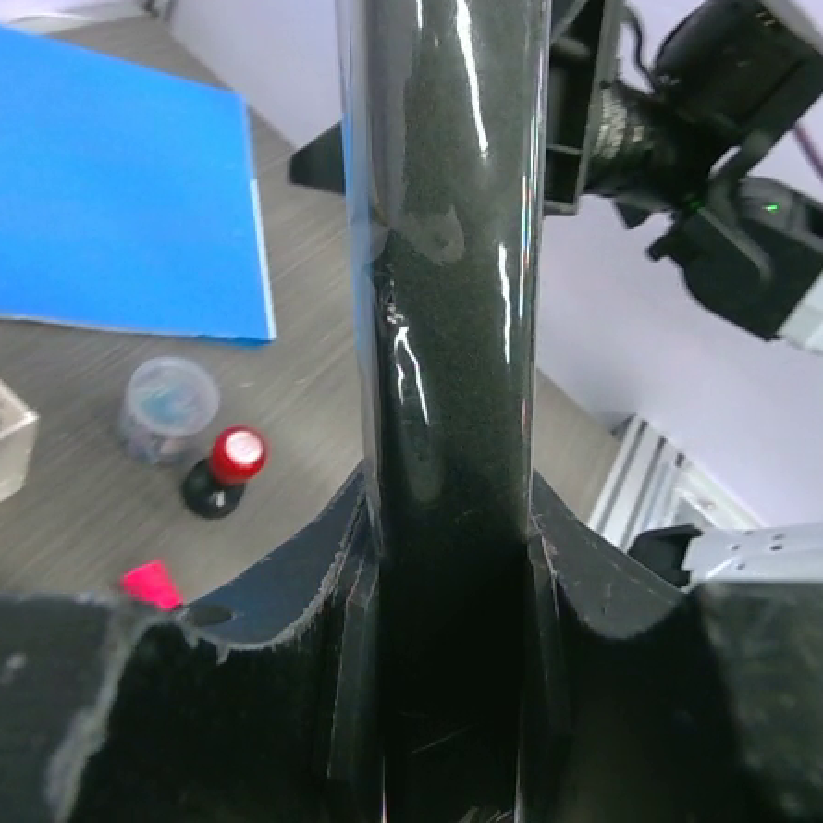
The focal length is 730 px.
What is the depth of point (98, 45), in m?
0.717
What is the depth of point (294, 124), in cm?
84.0
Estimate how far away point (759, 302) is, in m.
0.371
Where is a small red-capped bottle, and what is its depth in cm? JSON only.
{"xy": [215, 481], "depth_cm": 49.5}
